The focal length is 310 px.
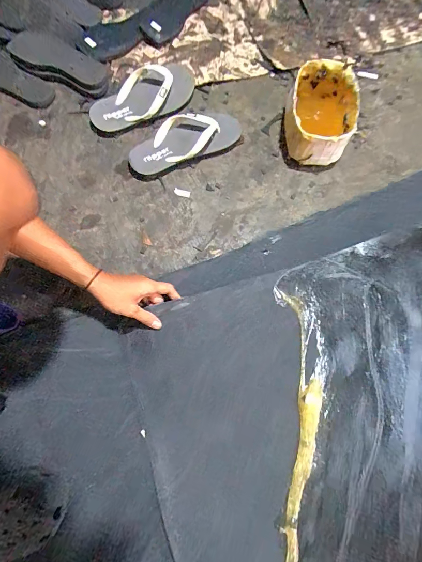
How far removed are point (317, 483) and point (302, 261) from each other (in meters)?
0.37

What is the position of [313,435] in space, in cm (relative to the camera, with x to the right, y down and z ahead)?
(16.4, 24.6, 49.6)

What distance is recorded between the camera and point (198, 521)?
459mm

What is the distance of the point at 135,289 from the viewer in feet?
1.62

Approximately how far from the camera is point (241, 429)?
0.49 meters

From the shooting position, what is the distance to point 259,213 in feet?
2.11

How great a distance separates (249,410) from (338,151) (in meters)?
0.52

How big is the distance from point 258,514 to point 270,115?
0.76 meters

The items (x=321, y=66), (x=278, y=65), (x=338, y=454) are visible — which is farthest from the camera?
(x=278, y=65)

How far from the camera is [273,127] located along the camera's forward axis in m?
0.69

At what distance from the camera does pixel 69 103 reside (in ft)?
2.25

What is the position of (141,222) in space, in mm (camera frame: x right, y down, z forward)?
(-140, -117, 625)

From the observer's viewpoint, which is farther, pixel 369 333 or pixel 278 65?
pixel 278 65

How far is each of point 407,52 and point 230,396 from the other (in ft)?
3.11

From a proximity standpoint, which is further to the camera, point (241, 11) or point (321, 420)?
point (241, 11)

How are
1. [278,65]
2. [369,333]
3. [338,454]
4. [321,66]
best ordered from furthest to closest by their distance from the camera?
1. [278,65]
2. [321,66]
3. [369,333]
4. [338,454]

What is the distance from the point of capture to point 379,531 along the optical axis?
18.01 inches

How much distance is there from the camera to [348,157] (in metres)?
0.69

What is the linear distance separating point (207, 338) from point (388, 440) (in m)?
0.33

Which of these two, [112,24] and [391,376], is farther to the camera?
[112,24]

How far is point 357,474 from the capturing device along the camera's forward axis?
48.7cm

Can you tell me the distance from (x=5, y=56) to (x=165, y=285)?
2.148ft

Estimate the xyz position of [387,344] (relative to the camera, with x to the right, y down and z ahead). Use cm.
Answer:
(31.2, 11.2, 54.9)
